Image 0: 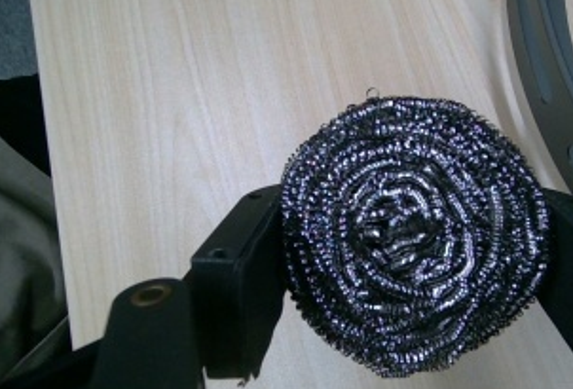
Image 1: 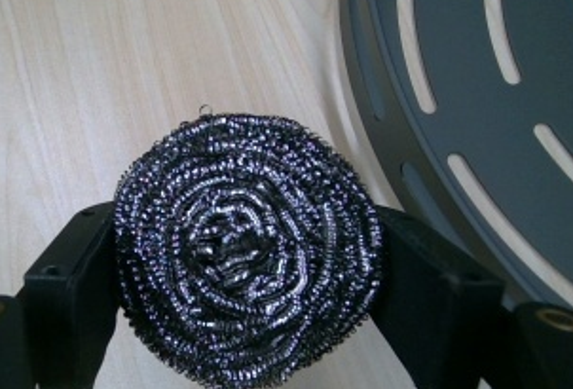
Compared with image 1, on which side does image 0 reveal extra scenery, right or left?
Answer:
left
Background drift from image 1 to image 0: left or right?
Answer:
right
